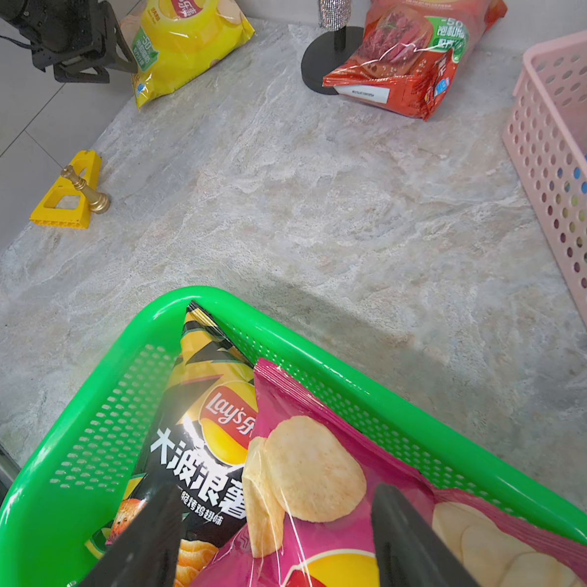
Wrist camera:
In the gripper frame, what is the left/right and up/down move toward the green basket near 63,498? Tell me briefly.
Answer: Move the gripper 18.1 cm left and 16.7 cm down.
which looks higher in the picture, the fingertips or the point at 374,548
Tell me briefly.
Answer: In the picture, the fingertips appear higher than the point at 374,548.
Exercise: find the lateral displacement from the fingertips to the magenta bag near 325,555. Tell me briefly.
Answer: Should be 2.2 cm right.
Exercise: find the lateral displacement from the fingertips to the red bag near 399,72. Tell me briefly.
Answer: Should be 13.3 cm right.
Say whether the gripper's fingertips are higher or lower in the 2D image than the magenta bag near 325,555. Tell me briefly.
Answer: The gripper's fingertips are higher in the 2D image.
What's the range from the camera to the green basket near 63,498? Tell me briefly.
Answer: Somewhere near 27.6 cm.
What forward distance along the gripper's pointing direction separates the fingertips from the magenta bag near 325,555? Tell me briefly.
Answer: Looks like 3.0 cm.
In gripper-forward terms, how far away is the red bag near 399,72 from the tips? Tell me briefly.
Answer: 37.5 cm ahead.
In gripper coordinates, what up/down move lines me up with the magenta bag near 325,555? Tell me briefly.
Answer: Shift 8.1 cm down.
